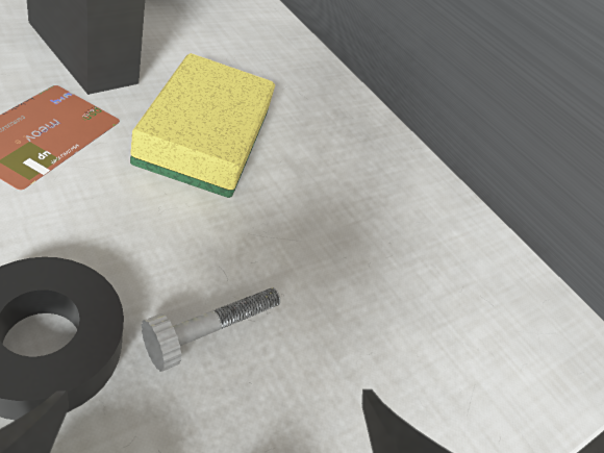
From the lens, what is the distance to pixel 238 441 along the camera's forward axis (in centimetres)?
22.8

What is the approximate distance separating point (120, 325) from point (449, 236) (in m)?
0.221

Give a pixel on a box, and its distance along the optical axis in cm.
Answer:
(91, 24), 31.5 cm

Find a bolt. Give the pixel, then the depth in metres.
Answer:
(171, 337), 0.225 metres

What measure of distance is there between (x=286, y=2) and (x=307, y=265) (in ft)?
2.165

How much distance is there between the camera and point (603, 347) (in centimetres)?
33.0

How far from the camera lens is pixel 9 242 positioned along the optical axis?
0.258m

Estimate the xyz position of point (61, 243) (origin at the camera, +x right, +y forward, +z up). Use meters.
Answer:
(-0.123, 0.267, -0.009)

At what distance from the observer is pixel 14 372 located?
20.0 cm

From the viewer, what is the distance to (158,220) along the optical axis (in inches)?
11.64

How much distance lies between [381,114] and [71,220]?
0.260 metres

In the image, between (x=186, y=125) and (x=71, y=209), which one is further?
(x=186, y=125)

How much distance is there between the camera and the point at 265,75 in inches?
16.79

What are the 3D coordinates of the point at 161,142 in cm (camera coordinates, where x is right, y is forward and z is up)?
(-8.0, 30.2, 4.8)

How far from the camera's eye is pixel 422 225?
1.172 feet

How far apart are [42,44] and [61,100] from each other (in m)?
0.068

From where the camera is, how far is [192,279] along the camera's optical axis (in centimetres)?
27.6

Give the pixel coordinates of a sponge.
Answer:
(202, 125)

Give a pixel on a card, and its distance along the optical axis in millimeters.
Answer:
(34, 136), 310 millimeters
